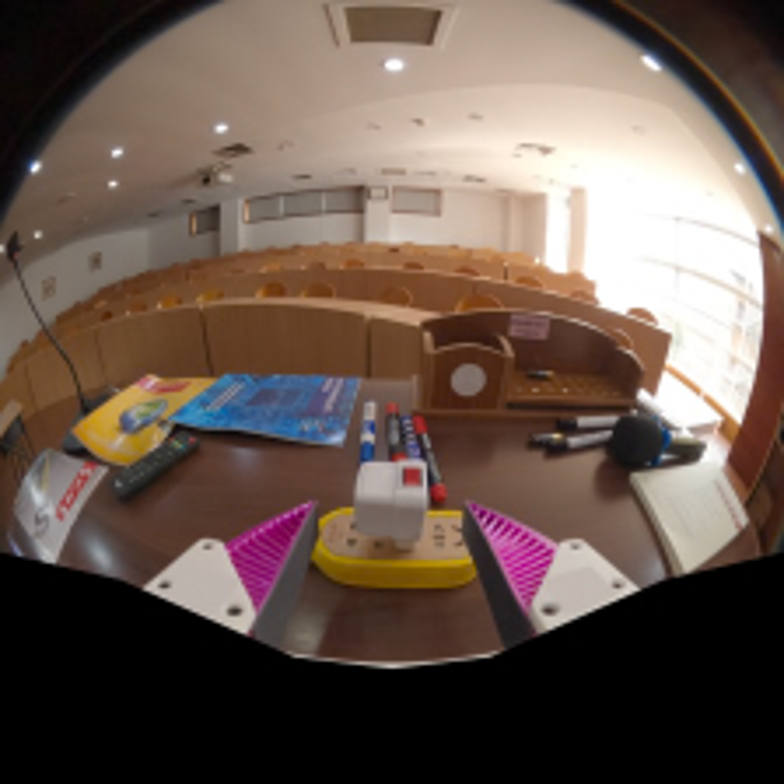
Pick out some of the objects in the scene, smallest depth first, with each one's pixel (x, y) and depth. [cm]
- yellow power strip: [439, 558], 20.0 cm
- marker pen: [435, 481], 30.9 cm
- marker pen: [393, 432], 38.3 cm
- wooden desk organizer: [484, 362], 41.0 cm
- blue booklet: [306, 411], 43.6 cm
- wooden chair: [474, 302], 239.1 cm
- wooden chair: [393, 295], 239.1 cm
- wooden chair: [271, 288], 286.5 cm

